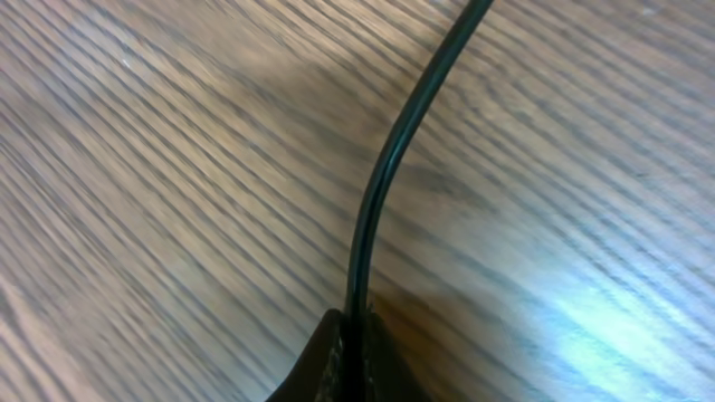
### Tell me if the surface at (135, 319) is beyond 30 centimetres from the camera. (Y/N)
N

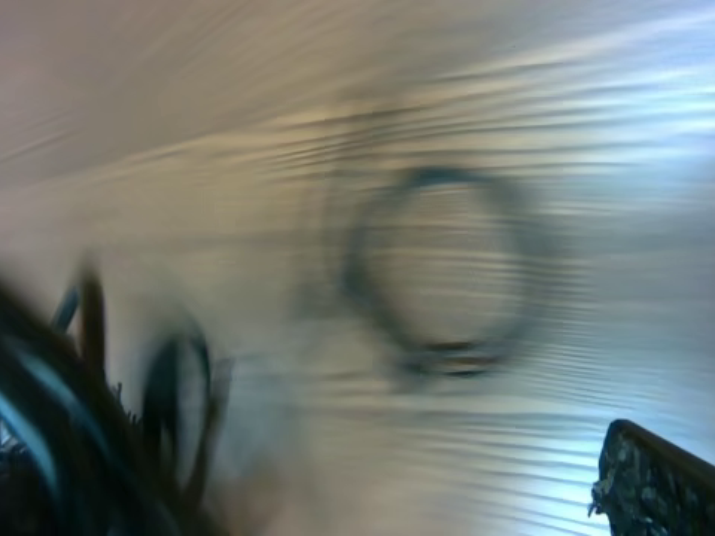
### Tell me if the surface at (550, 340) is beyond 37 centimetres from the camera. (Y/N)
N

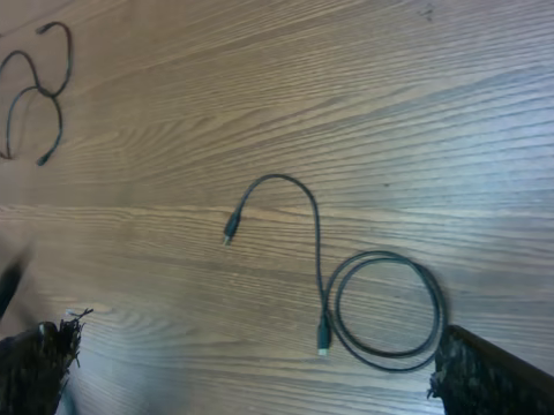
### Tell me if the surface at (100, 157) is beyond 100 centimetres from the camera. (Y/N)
N

